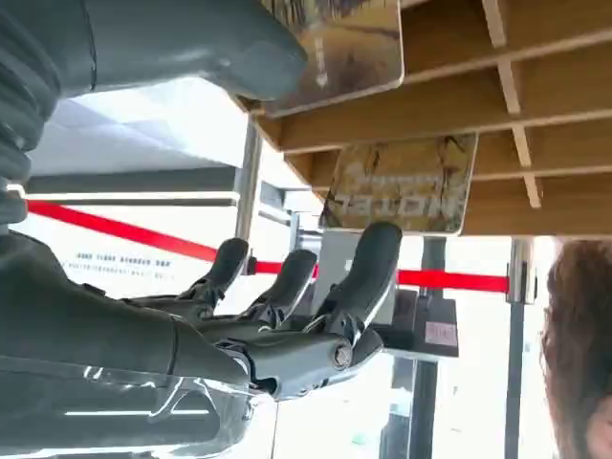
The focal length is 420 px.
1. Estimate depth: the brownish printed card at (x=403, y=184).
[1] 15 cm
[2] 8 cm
[1]
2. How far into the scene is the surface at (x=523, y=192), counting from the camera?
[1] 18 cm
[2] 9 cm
[1]
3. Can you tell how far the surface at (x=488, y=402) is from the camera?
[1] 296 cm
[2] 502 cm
[1]
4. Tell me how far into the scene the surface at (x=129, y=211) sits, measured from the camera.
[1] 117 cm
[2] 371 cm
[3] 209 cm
[2]
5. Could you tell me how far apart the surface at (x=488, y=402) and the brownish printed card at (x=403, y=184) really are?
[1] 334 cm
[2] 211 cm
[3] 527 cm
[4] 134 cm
[1]
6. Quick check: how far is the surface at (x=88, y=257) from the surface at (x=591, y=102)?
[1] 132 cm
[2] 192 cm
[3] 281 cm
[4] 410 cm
[4]
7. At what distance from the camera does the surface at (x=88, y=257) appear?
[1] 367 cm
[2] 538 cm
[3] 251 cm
[1]
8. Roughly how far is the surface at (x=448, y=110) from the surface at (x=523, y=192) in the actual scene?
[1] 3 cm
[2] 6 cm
[2]
